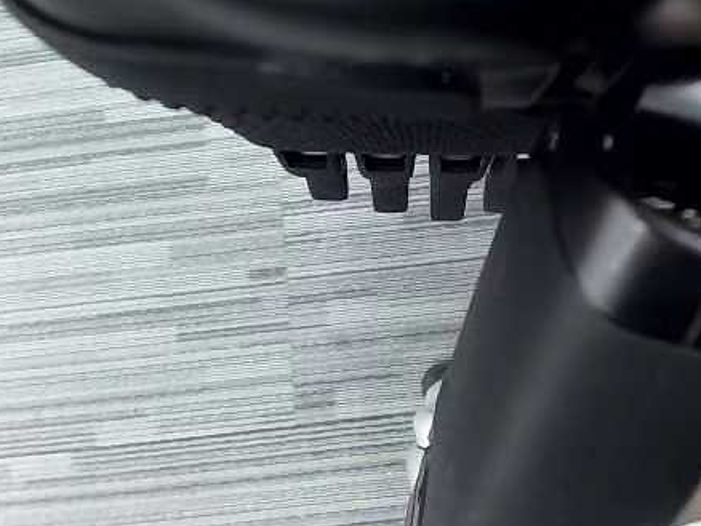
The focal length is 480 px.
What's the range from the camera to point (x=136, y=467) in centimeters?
It's about 61.4 cm away.
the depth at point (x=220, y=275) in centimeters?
That's 62.5 cm.
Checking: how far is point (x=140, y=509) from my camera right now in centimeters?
The depth is 60.7 cm.
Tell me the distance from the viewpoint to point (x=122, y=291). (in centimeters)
Close to 64.4 cm.
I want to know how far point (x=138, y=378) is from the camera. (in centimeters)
Roughly 62.7 cm from the viewpoint.
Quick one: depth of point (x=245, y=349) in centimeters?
I'd estimate 60.9 cm.
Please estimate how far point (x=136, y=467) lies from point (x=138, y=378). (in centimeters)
It's about 10.5 cm.
